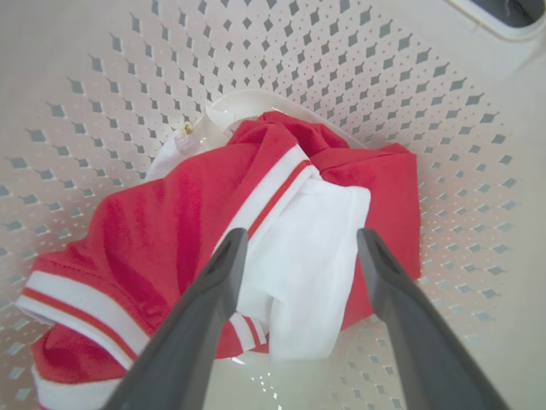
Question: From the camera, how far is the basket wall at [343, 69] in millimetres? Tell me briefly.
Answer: I'd estimate 156 mm.

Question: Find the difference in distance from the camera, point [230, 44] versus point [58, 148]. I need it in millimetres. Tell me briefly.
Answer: Point [230, 44] is farther by 36 mm.

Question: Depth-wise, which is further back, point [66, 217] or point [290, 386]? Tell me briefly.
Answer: Point [290, 386], by depth.

